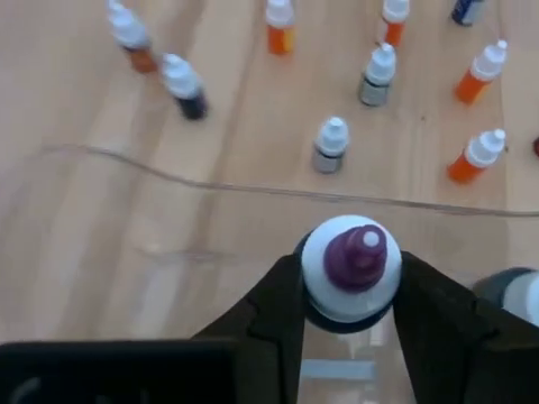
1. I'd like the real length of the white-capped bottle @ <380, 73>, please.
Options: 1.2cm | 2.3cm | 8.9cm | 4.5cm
4.5cm
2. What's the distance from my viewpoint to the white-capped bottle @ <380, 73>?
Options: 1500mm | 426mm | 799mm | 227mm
227mm
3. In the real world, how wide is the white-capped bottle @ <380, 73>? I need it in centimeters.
1.8cm
